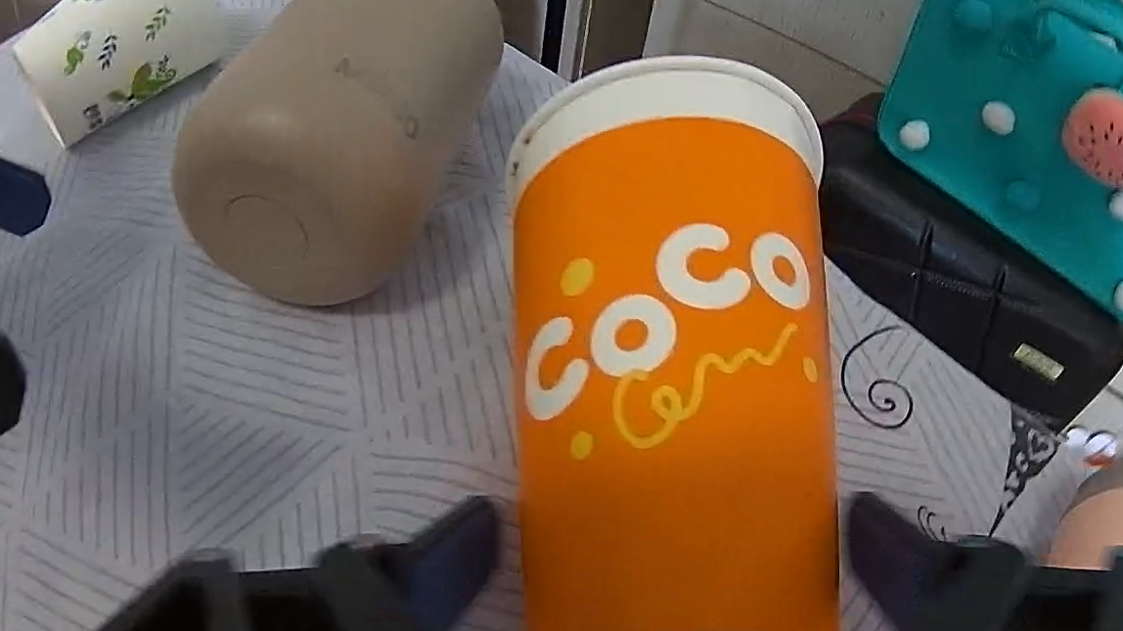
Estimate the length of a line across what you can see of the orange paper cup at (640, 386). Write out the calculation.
Real size ~ 6.1 cm
Edges: (519, 391), (826, 379)
Apparent size = sqrt((826 - 519)**2 + (391 - 379)**2) = 307 px
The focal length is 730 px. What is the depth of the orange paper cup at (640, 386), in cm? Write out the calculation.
Depth = focal length * real size / apparent size = 730 * 6.1 / 307 = 14.5 cm
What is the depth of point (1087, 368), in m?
0.556
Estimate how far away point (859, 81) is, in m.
0.744
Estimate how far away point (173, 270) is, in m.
0.192
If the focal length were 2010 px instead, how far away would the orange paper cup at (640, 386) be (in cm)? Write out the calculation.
Depth = focal length * real size / apparent size = 2010 * 6.1 / 307 = 39.9 cm
